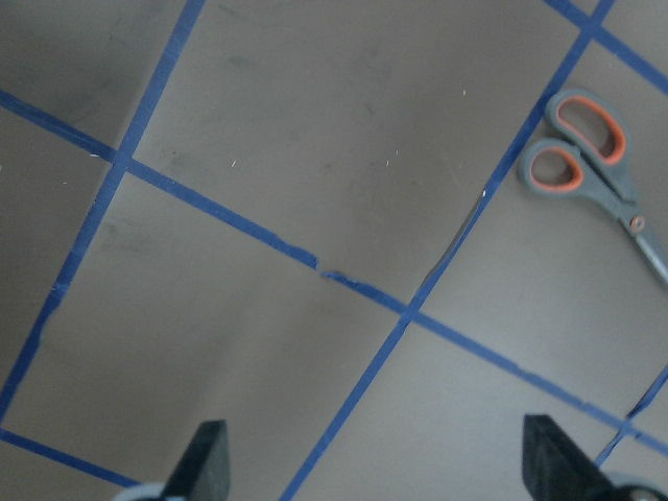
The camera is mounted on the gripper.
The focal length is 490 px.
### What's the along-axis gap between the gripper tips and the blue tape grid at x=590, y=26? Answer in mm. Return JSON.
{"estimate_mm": 197}

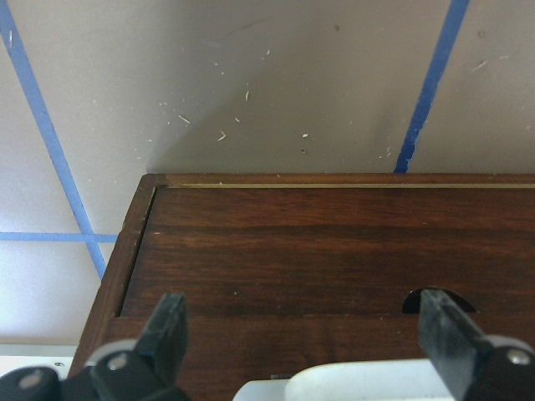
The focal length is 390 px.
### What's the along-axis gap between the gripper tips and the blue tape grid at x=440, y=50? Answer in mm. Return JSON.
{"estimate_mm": 87}

